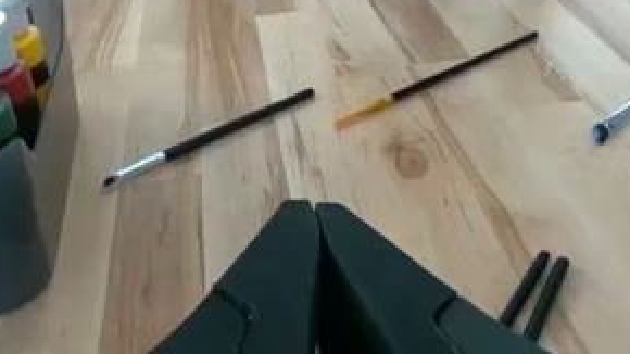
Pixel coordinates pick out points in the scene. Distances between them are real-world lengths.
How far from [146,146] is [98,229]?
7.2cm

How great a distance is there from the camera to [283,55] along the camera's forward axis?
479 millimetres

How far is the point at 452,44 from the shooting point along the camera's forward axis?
1.582ft

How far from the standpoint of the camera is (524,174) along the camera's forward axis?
0.365 meters

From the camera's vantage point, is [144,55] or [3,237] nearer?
[3,237]

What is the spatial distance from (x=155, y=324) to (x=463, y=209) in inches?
6.04

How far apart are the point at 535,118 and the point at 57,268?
0.267 metres

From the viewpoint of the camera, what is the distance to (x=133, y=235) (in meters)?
0.337

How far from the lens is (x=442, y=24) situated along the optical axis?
1.655 ft

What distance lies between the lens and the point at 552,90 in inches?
16.90

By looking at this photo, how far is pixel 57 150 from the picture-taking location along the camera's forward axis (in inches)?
13.44

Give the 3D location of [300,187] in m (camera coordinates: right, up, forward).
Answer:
(-0.008, -0.005, 0.363)

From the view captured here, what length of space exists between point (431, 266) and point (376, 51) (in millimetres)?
205

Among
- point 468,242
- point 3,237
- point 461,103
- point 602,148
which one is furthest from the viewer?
point 461,103

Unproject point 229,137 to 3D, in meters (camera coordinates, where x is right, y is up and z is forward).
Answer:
(-0.050, 0.023, 0.403)

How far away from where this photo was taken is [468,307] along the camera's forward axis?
2.91 inches

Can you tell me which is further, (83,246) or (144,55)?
(144,55)

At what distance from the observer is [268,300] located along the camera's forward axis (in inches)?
2.88

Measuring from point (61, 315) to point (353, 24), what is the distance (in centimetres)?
30.6

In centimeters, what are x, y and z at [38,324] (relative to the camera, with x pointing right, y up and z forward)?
(-11.8, -6.3, 29.4)

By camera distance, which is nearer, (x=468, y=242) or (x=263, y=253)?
(x=263, y=253)

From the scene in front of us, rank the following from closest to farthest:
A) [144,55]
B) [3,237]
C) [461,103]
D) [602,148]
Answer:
[3,237], [602,148], [461,103], [144,55]

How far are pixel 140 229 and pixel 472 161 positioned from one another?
17.3 cm
